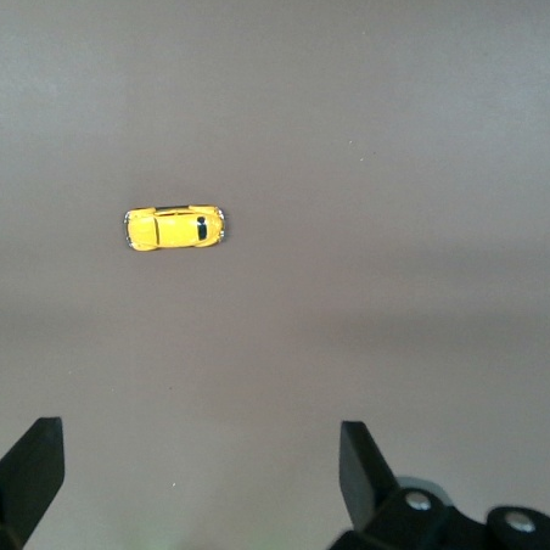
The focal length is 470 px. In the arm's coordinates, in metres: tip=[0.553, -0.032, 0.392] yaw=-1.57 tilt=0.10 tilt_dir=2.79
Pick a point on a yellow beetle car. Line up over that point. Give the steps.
Yellow beetle car: at (178, 226)
Spot straight below the gripper: (235, 241)
Error right in the picture ≈ -0.060 m
Error up in the picture ≈ 0.022 m
Picture right, in the arm's axes = (cos(yaw), sin(yaw)) = (cos(-1.57), sin(-1.57)) = (0.001, -1.000)
Picture up, in the arm's axes = (-sin(yaw), cos(yaw)) = (1.000, 0.001)
Move = error right × picture right + error up × picture up = -0.060 × (0.001, -1.000) + 0.022 × (1.000, 0.001) = (0.022, 0.060) m
Target = tip + move = (0.553, -0.032) + (0.022, 0.060) = (0.575, 0.028) m
Distance to move = √(0.022² + 0.060²) = 0.064 m
Already lined up (within 0.02 m)? 0.064 ≥ 0.02, so no
